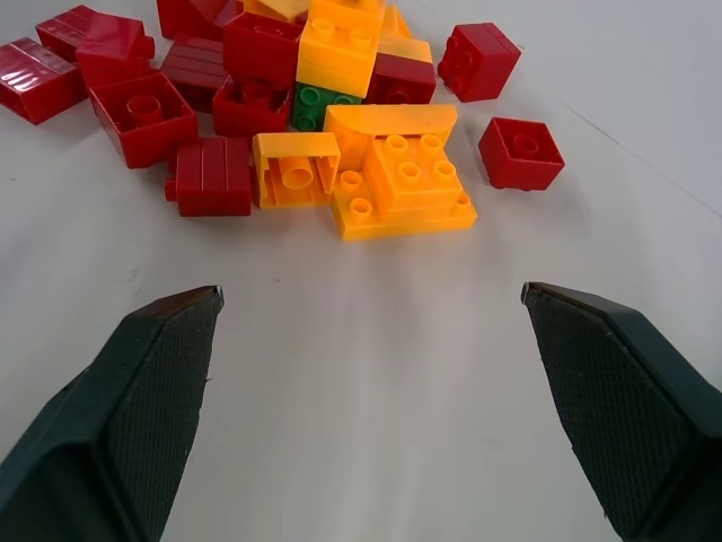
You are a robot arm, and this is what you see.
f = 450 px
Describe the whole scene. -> A pile of toy building bricks, in red, yellow-orange and green, sits on a pale, smooth surface toward the top of the view. A couple of bricks lie apart from the pile on the right. Two dark gripper fingers reach in from the lower left and lower right, with empty surface between them.
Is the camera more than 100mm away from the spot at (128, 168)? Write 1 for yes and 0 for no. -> 1
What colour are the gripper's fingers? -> The gripper's fingers are a very dark, blackish colour.
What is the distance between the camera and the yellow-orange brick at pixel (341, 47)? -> 180mm
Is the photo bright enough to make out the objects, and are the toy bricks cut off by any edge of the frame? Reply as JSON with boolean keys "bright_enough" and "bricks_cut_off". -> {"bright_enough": true, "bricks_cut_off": true}
